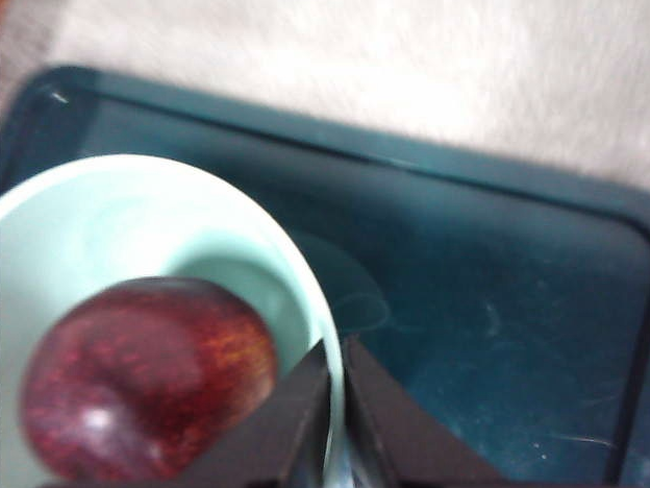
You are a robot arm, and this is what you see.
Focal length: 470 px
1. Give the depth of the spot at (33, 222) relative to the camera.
It's 0.126 m away.
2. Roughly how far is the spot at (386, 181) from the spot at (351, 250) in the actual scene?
Straight line: 0.027 m.
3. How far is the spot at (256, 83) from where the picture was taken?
That's 0.185 m.
